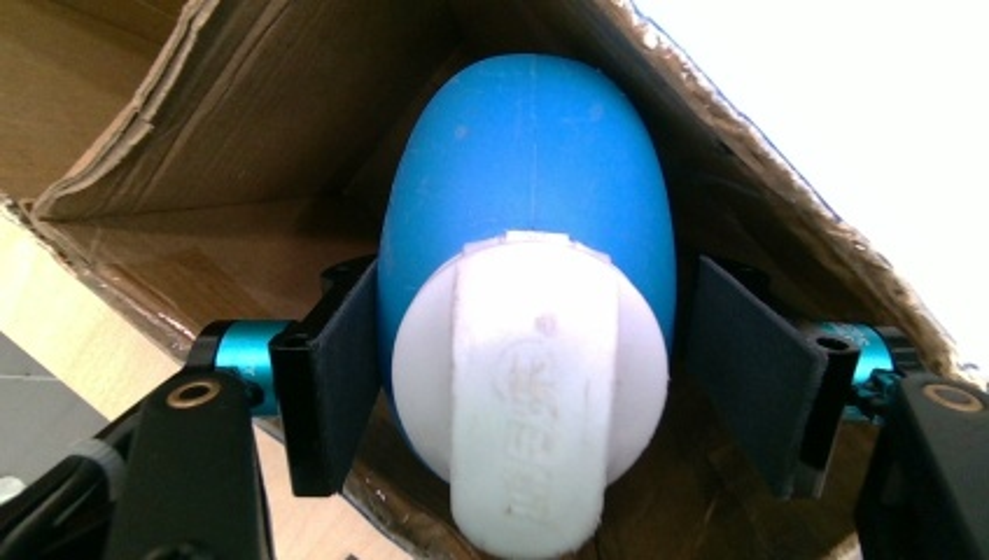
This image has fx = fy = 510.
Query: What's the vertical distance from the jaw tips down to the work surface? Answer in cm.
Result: 14 cm.
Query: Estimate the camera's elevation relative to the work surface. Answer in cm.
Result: 25 cm.
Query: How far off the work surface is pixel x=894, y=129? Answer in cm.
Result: 0 cm.
